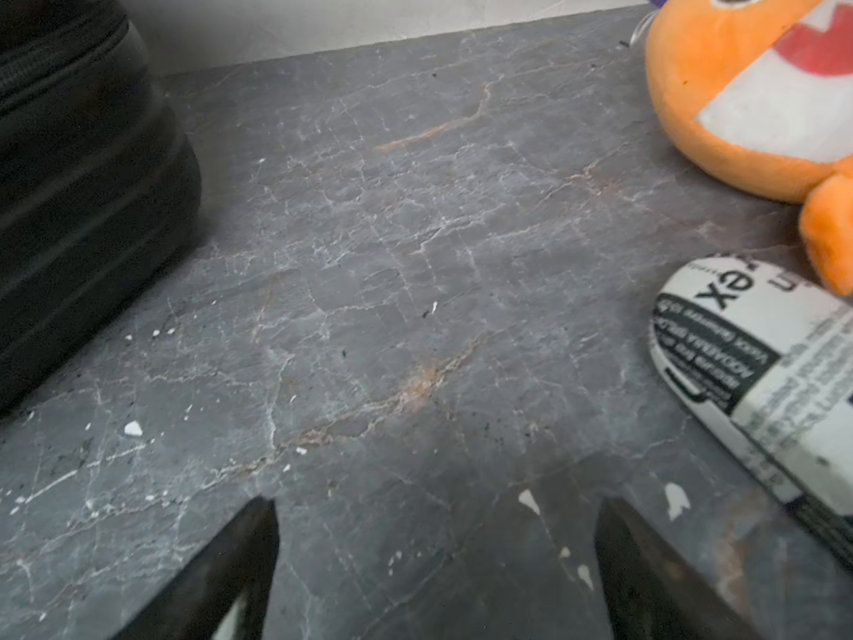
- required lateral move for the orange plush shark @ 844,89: right
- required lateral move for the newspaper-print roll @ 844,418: right
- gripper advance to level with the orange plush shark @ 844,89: 4.3 inches
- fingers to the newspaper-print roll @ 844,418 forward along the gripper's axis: 1.0 inches
